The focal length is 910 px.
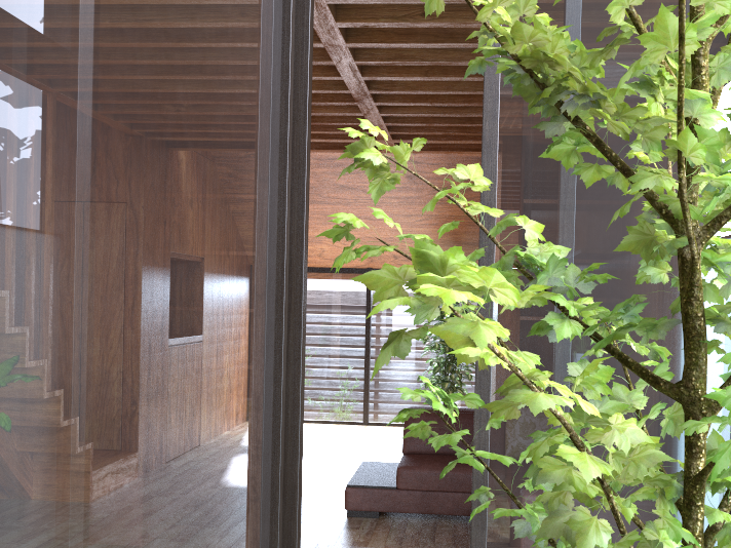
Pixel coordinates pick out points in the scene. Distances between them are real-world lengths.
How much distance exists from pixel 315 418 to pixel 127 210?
7715mm

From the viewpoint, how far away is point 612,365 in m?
2.56

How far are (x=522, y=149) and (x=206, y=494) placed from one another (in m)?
1.32

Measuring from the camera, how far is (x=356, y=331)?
902 centimetres

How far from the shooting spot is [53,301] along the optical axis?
1229 millimetres

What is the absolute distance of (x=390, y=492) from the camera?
16.7 feet

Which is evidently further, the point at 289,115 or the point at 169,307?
the point at 289,115

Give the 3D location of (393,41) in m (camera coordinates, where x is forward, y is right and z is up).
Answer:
(3.79, 0.12, 0.95)

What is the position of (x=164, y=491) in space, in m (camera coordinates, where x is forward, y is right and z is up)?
(1.68, -0.37, -0.40)

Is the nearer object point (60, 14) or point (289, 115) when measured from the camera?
point (60, 14)

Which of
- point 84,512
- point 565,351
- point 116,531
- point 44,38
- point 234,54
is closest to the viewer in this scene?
point 44,38

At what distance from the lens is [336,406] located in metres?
9.02

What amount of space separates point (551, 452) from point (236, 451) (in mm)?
874

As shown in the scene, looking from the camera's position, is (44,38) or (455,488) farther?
(455,488)

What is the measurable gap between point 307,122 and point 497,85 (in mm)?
552

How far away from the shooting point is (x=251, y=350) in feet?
7.62

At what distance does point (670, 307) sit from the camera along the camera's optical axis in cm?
162

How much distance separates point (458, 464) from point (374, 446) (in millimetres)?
2573

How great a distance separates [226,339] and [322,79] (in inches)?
102

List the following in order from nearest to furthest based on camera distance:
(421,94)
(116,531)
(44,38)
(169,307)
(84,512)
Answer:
(44,38), (84,512), (116,531), (169,307), (421,94)

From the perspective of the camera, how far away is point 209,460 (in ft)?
6.47

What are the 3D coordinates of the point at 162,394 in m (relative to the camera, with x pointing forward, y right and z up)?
(1.66, -0.37, -0.22)

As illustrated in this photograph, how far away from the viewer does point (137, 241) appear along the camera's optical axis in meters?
1.53
